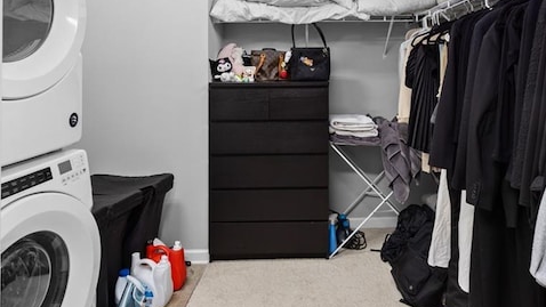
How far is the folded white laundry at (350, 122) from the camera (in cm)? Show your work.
Opposite edges: (329, 123), (375, 123)
Actual size ≈ 31.0 cm
Apparent size = 375 − 329 = 46 px
Focal length ≈ 420 px
Depth = focal length × actual size / apparent size = 420 × 31.0 / 46 = 283.0 cm
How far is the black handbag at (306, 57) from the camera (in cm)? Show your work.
Opposite edges: (313, 23), (313, 81)
Actual size ≈ 38.1 cm
Apparent size = 81 − 23 = 58 px
Depth = focal length × actual size / apparent size = 420 × 38.1 / 58 = 275.9 cm
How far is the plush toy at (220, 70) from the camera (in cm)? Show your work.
Opposite edges: (209, 67), (233, 67)
Actual size ≈ 15.6 cm
Apparent size = 233 − 209 = 24 px
Depth = focal length × actual size / apparent size = 420 × 15.6 / 24 = 273.0 cm
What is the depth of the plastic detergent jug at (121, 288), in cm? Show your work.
Opposite edges: (128, 268), (115, 303)
Actual size ≈ 16.9 cm
Apparent size = √((128 − 115)² + (303 − 268)²) = 37 px
Depth = focal length × actual size / apparent size = 420 × 16.9 / 37 = 191.8 cm
